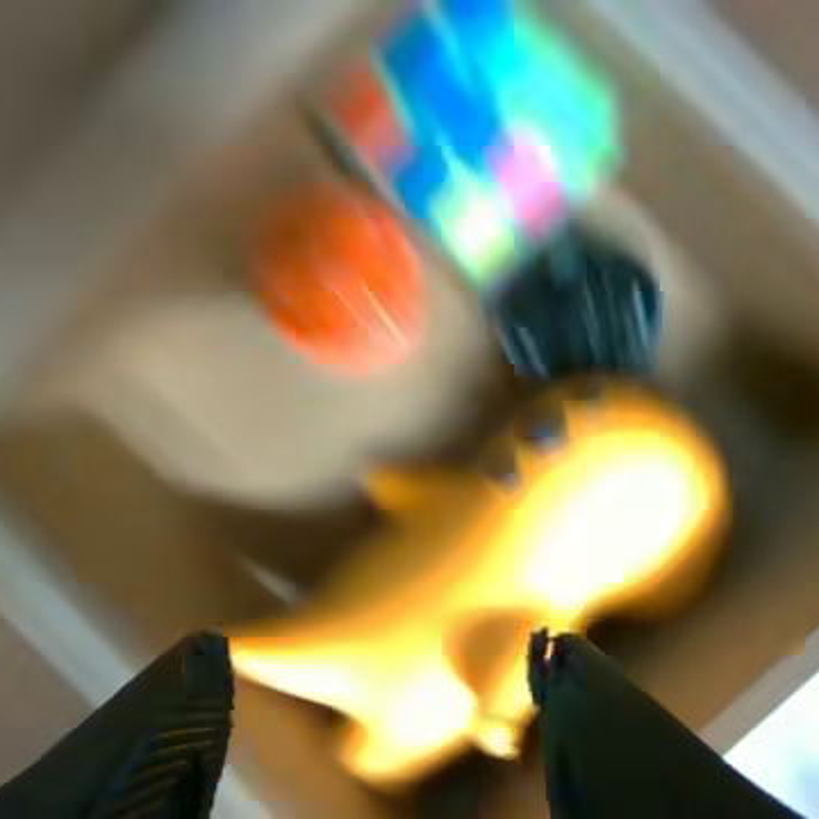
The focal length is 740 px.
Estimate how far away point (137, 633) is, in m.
0.27
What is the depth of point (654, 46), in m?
0.24
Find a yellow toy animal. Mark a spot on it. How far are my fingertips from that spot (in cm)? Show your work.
Where the fingertips would meet: pixel (366, 673), depth ≈ 9.5 cm
Yellow toy animal: pixel (558, 538), depth ≈ 19.4 cm
Ahead = object depth - fingertip depth = 19.4 - 9.5 = 9.9 cm
Right of the fingertips ≈ 4.9 cm
Down from the fingertips ≈ -0.1 cm
Straight-line distance = sqrt(ahead^2 + right^2 + down^2) = sqrt(9.9^2 + 4.9^2 + (-0.1)^2) = 11.0 cm
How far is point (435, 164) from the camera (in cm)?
17.9
